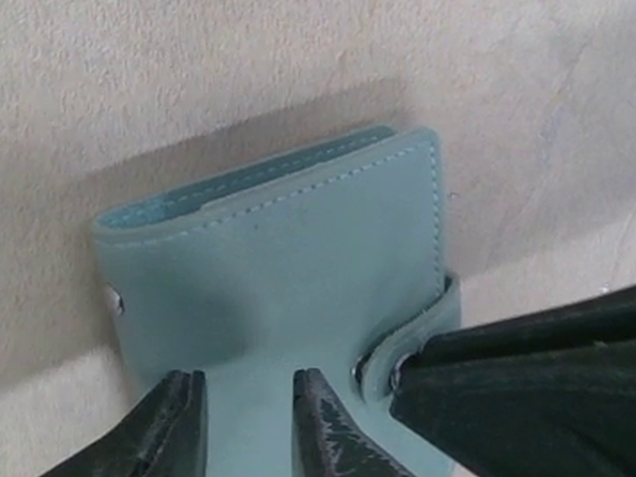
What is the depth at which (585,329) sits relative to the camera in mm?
157

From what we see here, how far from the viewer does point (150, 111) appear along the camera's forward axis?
15.2 cm

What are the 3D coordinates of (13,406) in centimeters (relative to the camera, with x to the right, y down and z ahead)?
(-6.2, 3.4, 15.3)

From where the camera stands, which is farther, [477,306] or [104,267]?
[477,306]

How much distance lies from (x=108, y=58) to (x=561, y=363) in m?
0.10

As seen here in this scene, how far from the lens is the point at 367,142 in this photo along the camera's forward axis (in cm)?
17.6

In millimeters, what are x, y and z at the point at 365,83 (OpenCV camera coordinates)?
(11, -36, 178)

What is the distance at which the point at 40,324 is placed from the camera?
151 millimetres

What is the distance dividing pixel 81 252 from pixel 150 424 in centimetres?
5.6

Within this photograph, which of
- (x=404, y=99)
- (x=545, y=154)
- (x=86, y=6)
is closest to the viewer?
(x=86, y=6)

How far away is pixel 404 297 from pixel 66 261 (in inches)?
2.96

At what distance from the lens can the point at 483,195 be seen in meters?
0.21

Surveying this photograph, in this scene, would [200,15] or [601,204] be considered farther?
[601,204]

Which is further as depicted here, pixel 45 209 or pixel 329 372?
pixel 329 372

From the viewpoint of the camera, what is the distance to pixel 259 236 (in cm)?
15.1

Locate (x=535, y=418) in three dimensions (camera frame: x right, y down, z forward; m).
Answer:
(0.042, 0.035, 0.149)

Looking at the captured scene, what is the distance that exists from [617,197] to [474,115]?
7.0 cm

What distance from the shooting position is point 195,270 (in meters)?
0.15

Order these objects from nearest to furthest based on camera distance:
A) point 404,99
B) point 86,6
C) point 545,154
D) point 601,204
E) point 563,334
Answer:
point 86,6
point 563,334
point 404,99
point 545,154
point 601,204

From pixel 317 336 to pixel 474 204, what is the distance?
0.07 m

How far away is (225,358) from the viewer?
158mm

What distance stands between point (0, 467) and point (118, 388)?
29 mm

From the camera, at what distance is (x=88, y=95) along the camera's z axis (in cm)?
14.4
